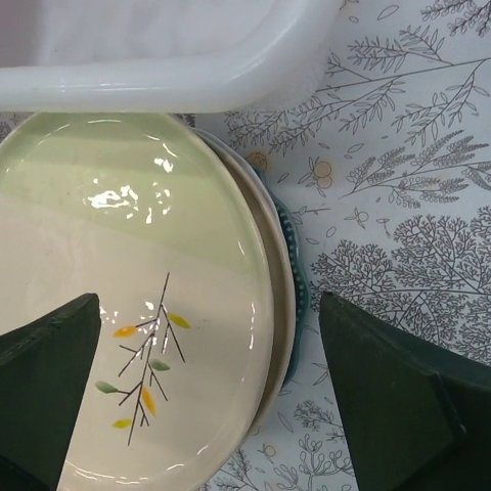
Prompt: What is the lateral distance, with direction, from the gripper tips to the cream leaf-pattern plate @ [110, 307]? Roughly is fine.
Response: Left: 5 centimetres.

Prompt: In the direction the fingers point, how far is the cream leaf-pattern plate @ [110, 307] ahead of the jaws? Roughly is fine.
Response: About 3 centimetres.

